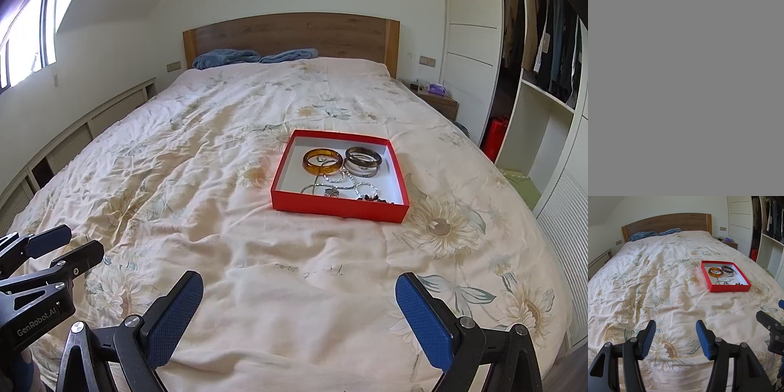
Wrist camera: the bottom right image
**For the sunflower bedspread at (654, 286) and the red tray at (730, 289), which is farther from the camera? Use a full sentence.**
Of the sunflower bedspread at (654, 286) and the red tray at (730, 289), the one sitting further away is the sunflower bedspread.

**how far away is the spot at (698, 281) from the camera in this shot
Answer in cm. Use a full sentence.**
The range from the camera to the spot at (698, 281) is 41 centimeters.

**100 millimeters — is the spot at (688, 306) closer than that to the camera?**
No.

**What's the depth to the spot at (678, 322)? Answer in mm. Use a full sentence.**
From the lens, the spot at (678, 322) is about 251 millimeters away.

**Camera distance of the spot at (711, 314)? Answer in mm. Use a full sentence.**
The distance from the camera to the spot at (711, 314) is 283 millimeters.

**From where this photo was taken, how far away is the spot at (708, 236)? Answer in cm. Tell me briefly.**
The spot at (708, 236) sits 130 centimeters from the camera.

